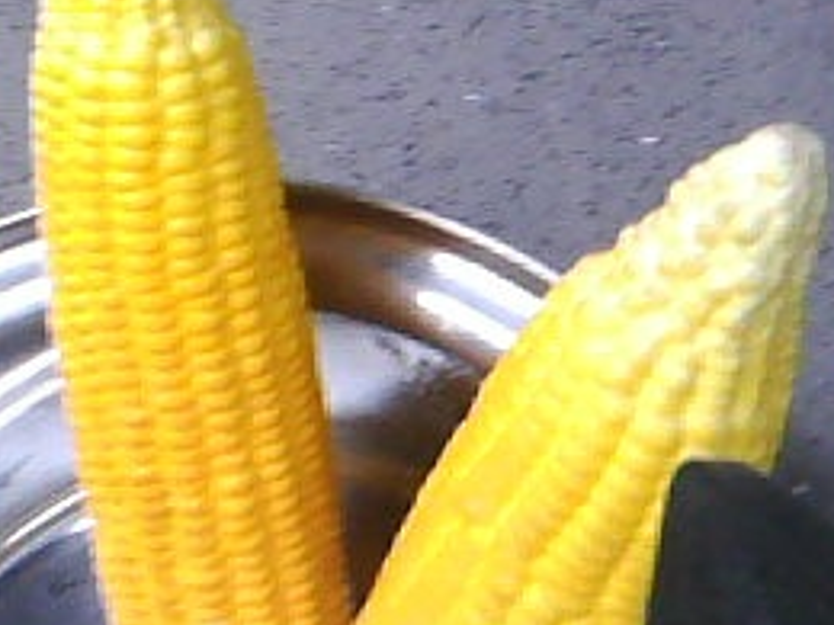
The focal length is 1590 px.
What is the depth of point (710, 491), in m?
0.111
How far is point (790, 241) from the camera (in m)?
0.204
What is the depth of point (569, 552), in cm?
22.2
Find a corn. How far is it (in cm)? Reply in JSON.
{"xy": [184, 334], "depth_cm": 26.1}
